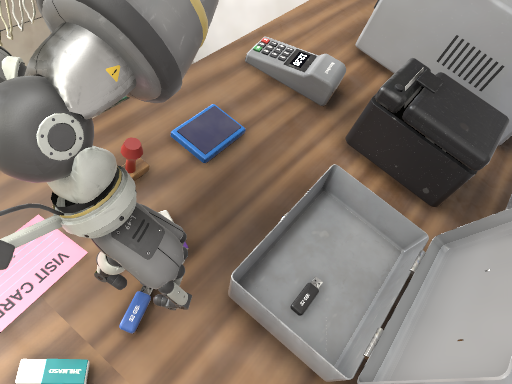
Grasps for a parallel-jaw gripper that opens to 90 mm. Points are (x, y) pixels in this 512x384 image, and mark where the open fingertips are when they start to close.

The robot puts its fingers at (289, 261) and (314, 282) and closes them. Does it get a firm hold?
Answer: No

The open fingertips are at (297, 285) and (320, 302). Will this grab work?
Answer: Yes

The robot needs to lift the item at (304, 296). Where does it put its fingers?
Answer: [[294, 284], [320, 306]]

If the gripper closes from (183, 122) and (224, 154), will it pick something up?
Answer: Yes

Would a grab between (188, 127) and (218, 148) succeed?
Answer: No

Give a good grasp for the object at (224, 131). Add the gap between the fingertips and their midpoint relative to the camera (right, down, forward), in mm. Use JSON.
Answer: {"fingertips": [[187, 116], [231, 151]], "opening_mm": 90, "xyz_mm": [-71, -88, 651]}

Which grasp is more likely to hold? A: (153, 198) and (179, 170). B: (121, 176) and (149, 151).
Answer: B

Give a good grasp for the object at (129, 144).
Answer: [[111, 158], [150, 162]]

